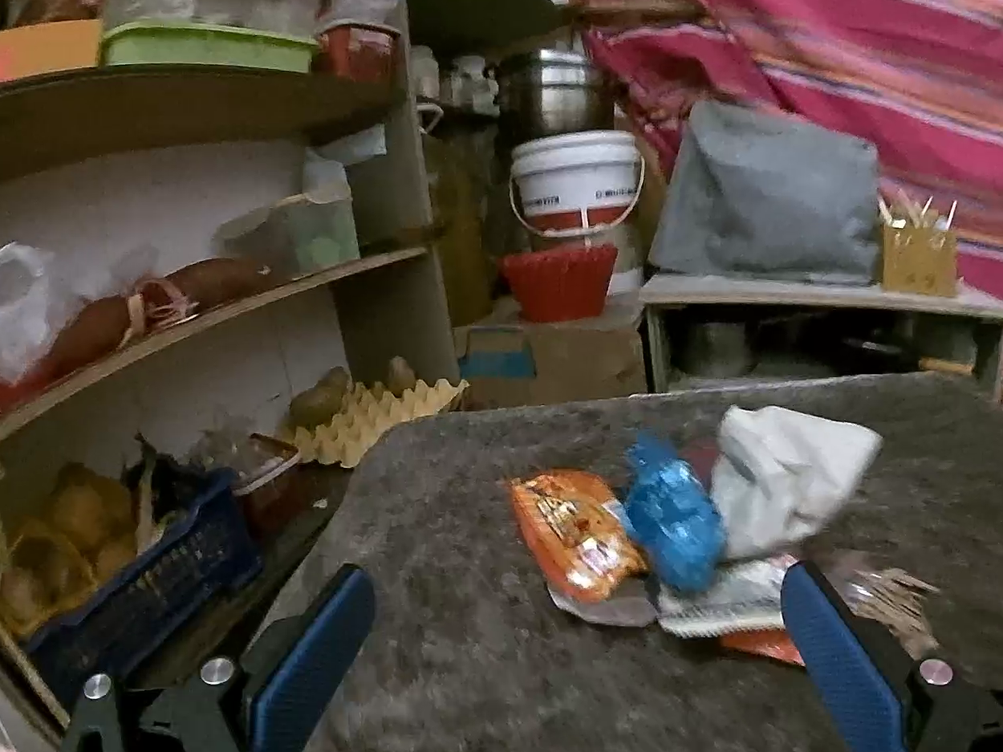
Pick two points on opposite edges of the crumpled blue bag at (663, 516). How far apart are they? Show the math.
Physical size ≈ 4.2 cm
Endpoints: (631, 536), (706, 490)
Size in the image = √((706 − 631)² + (536 − 490)²) = 88 px
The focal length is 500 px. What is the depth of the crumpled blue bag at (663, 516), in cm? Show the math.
Depth = focal length × physical size ÷ size in the image = 500 × 4.2 ÷ 88 = 23.9 cm
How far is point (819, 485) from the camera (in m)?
0.227
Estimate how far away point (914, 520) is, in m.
0.307
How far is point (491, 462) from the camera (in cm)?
47.2
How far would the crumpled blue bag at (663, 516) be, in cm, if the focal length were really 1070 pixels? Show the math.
Depth = focal length × physical size ÷ size in the image = 1070 × 4.2 ÷ 88 = 51.1 cm
